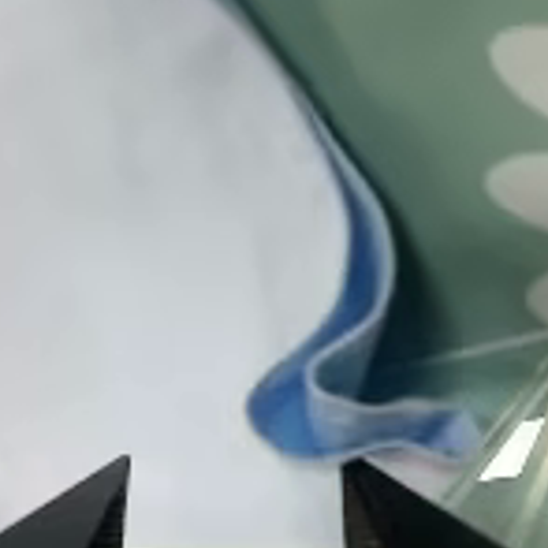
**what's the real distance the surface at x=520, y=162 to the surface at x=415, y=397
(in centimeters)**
6.7

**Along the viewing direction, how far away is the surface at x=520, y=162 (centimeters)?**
14.3

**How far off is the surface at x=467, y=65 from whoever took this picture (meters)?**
0.139

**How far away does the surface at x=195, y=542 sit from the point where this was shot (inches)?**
11.9

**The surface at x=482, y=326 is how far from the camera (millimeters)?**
168

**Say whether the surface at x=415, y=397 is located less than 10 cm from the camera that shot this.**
No.

